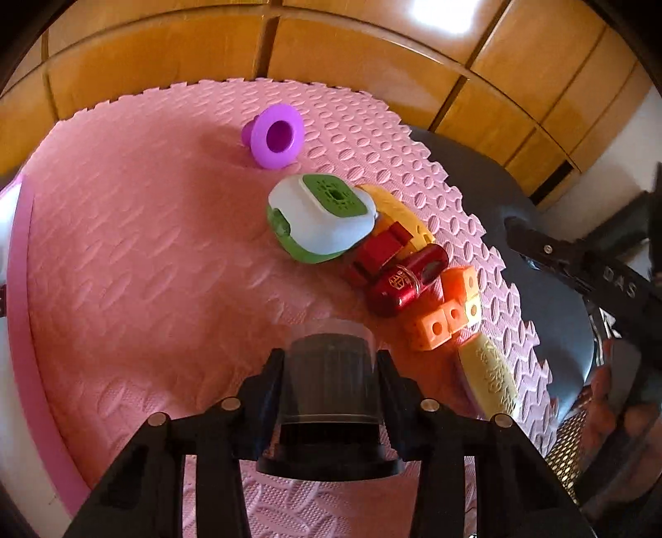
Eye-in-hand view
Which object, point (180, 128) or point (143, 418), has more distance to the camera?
point (180, 128)
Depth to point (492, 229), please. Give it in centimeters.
28.0
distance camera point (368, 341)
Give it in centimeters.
10.4
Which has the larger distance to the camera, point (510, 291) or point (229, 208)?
point (510, 291)
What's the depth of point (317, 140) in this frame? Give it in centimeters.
23.2
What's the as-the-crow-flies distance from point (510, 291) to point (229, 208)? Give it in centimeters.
27.0
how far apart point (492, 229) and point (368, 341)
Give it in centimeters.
28.5
